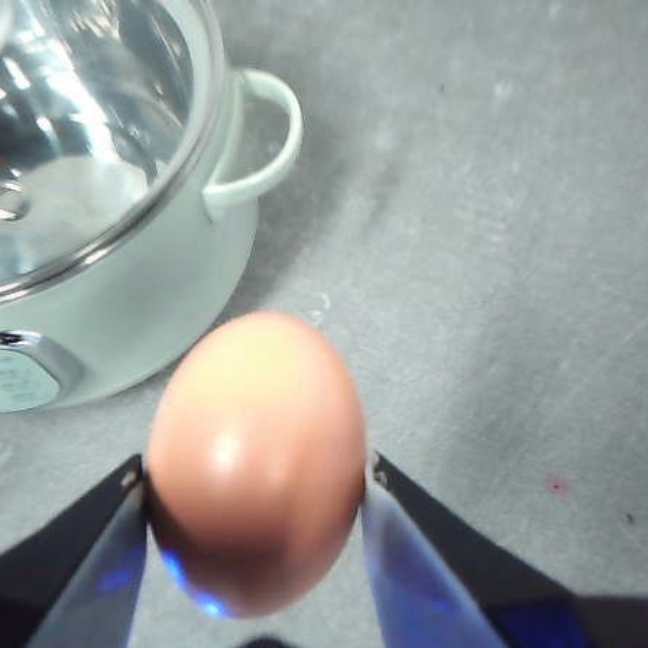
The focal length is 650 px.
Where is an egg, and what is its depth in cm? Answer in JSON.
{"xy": [255, 456], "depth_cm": 10.5}
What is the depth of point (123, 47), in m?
0.37
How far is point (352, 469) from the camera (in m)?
0.12
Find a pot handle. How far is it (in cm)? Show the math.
Position in the image: (252, 83)
Opposite edges: (226, 143), (294, 160)
Apparent span = √((294 − 226)² + (160 − 143)²) = 70 px
True span ≈ 3.4 cm
Distance from the camera = focal length × true span / apparent span = 650 × 3.4 / 70 = 31.6 cm
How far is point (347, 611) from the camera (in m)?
0.33
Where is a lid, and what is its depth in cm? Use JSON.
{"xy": [10, 145], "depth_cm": 42.3}
